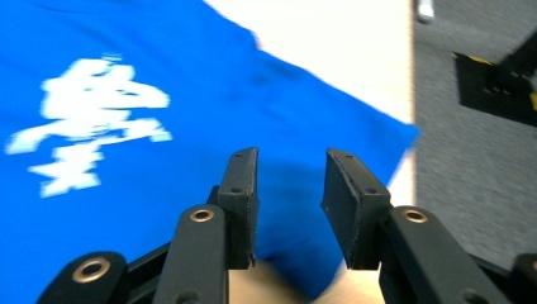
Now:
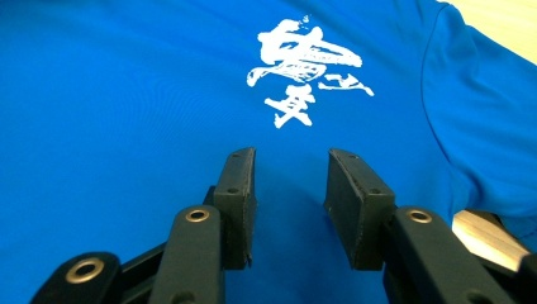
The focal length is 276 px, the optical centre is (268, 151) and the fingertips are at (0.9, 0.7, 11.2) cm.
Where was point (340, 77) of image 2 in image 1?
[137, 124]
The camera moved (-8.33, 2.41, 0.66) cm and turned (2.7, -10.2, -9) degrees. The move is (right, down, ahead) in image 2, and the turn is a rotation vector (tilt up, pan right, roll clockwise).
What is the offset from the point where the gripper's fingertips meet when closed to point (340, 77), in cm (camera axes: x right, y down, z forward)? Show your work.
In image 1: (137, 124)
Lens distortion: small
Corrected for the turn = (137, 124) rotated by (-2.7, 10.2, 9) degrees = (198, 123)
Parallax in x = 198 - 340 = -142 px
Pixels from centre = 198 - 268 = -70 px
Depth = (focal length · move right - pixels from centre · move ahead) / parallax = (276 · (-8.33) - (-70) · 0.66) / (-142) = (-2299.08 - (-46.2)) / (-142) = -2252.88 / (-142) = 15.9 cm
Right of the camera = (x - centre x) · depth / focal length = (340 - 268) · 15.9 / 276 = 4.1 cm
Down from the camera = (y - centre y) · depth / focal length = (77 - 151) · 15.9 / 276 = -4.3 cm
From the fingertips = (right, down, depth) - fingertips = (4.1, -4.3, 15.9) - (0.9, 0.7, 11.2) = (3.2, -5.0, 4.7) cm
Between the fingers? no
